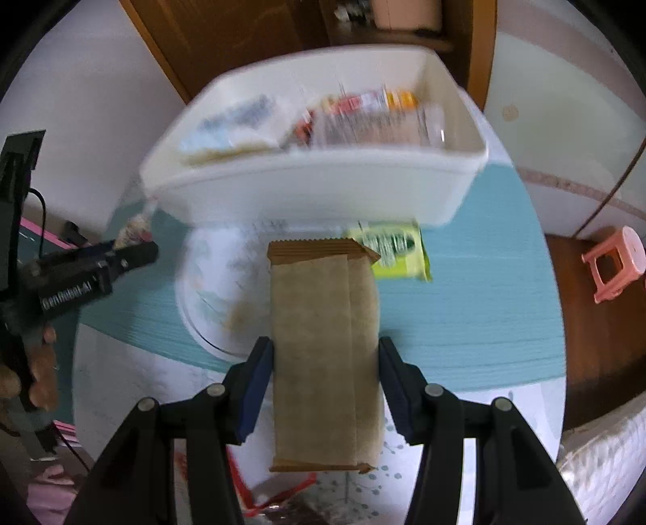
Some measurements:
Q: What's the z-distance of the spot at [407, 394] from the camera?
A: 7.6 centimetres
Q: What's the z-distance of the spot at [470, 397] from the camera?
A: 14.6 centimetres
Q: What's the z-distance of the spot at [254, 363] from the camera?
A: 9.5 centimetres
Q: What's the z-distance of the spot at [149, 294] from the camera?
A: 24.6 centimetres
